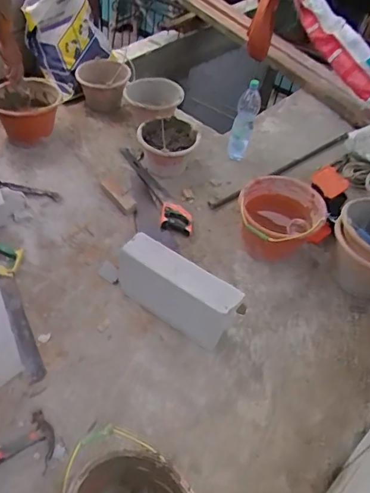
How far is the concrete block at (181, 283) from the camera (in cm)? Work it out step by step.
Opposite edges: (119, 252), (231, 319)
Real size ≈ 36.5 cm
Size in pixels = sqrt((231 - 119)^2 + (319 - 252)^2) = 131 px
Focal length ≈ 460 px
Distance = focal length * real size / size in pixels = 460 * 36.5 / 131 = 128.2 cm
